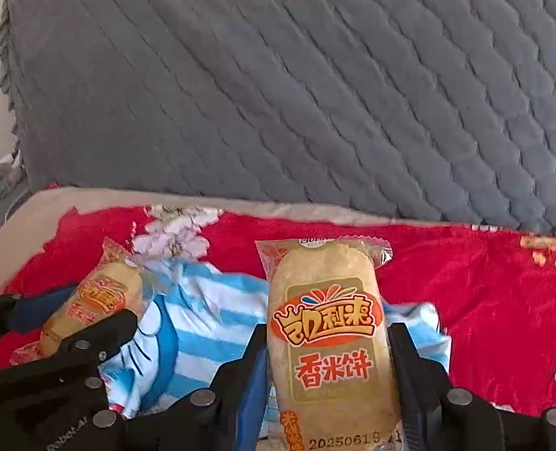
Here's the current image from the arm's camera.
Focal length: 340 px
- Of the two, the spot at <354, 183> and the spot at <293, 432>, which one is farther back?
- The spot at <354, 183>
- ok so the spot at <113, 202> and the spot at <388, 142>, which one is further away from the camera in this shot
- The spot at <113, 202>
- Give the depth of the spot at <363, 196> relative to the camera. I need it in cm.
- 45.1 cm
